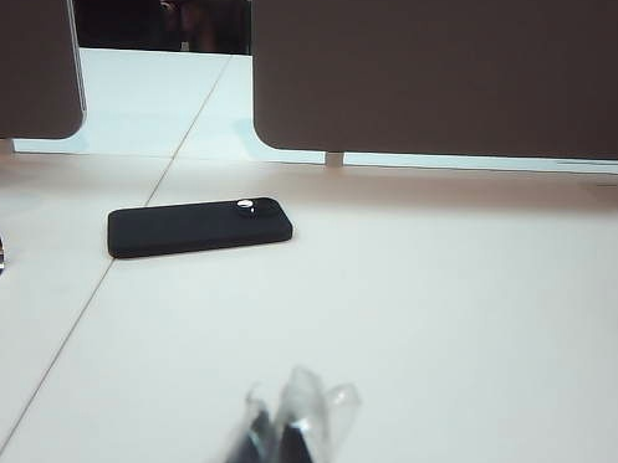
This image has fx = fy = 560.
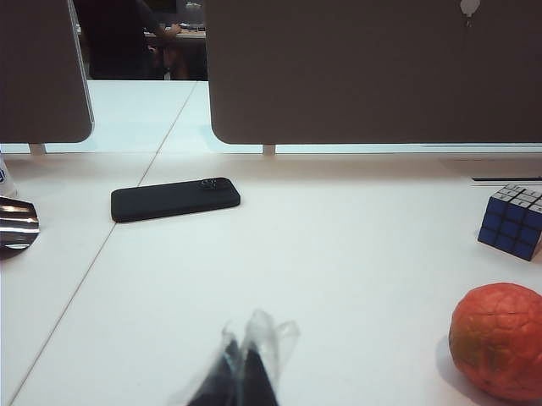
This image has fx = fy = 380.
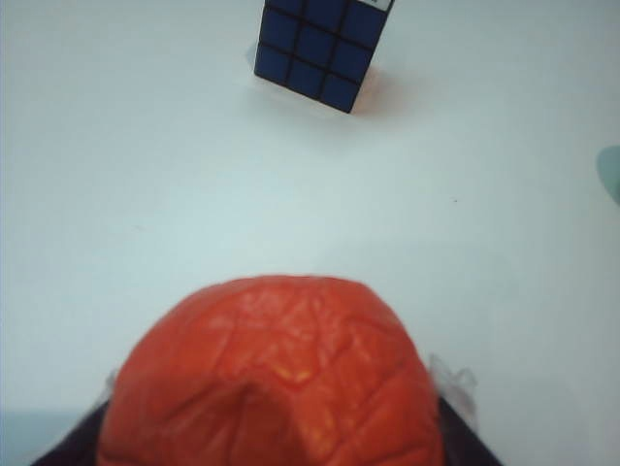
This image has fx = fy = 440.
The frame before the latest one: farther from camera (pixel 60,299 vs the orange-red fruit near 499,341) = pixel 60,299
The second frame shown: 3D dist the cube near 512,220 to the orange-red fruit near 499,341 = 224 mm
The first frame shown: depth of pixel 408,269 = 488 mm
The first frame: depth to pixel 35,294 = 436 mm
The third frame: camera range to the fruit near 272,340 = 81 mm
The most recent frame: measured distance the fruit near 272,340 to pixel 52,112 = 184 mm
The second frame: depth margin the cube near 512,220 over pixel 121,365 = 132 mm
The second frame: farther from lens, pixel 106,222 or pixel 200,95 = pixel 200,95
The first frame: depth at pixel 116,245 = 487 mm
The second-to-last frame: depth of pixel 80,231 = 453 mm
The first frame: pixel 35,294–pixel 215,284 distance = 132 mm
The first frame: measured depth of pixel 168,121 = 855 mm
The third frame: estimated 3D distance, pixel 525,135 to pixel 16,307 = 284 mm
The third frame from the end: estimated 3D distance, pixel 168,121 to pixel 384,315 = 556 mm
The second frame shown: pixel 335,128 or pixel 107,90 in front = pixel 335,128
